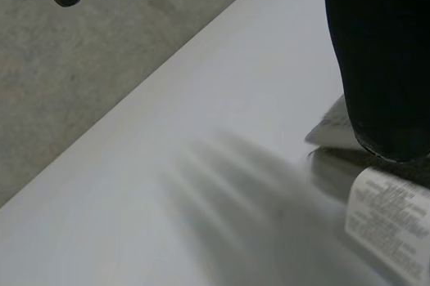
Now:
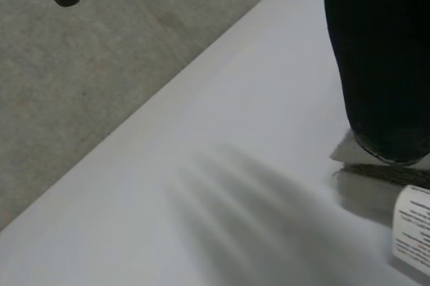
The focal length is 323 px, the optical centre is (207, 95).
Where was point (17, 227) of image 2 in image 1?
[5, 214]
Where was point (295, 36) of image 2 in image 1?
[289, 17]
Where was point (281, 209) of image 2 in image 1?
[273, 189]
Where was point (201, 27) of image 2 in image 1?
[193, 10]
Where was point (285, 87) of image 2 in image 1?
[278, 68]
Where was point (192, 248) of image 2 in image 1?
[182, 231]
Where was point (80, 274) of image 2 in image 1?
[68, 259]
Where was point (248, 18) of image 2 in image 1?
[241, 1]
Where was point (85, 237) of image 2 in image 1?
[73, 222]
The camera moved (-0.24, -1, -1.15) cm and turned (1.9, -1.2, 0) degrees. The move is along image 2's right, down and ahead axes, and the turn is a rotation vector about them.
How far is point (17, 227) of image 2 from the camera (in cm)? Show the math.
In image 1: (5, 214)
Lens distortion: small
With the camera's turn undone = (5, 214) rotated by (-1.9, 1.2, 0) degrees = (12, 225)
Disparity in x = 12 − 17 = -5 px, too small to triangulate
Estimated depth ≈ 58.8 cm
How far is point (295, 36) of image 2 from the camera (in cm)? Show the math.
In image 1: (289, 17)
Lens distortion: small
With the camera's turn undone = (289, 17) rotated by (-1.9, 1.2, 0) degrees = (296, 28)
Disparity in y = 28 − 36 = -8 px, too small to triangulate
Estimated depth ≈ 48.5 cm
